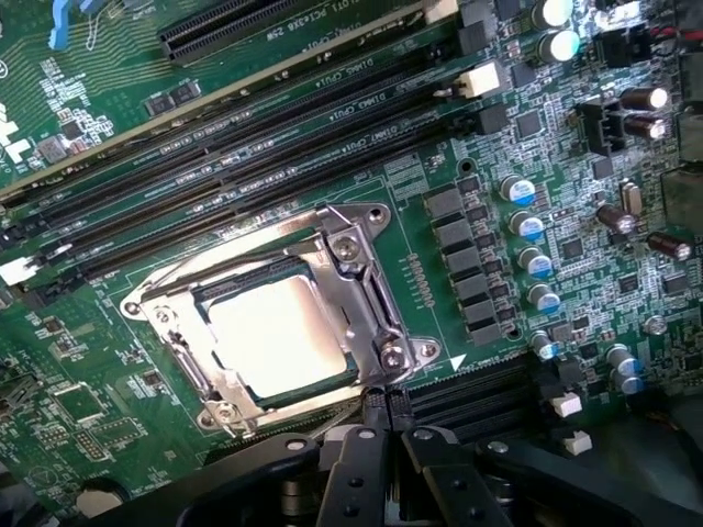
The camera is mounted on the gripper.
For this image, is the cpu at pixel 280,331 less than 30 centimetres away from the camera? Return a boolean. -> True
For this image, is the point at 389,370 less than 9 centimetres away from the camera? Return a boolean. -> False
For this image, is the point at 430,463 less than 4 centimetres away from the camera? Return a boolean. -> False
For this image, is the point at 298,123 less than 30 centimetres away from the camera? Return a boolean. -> True
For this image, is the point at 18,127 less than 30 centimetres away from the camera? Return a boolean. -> True
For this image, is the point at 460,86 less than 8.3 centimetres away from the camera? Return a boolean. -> False
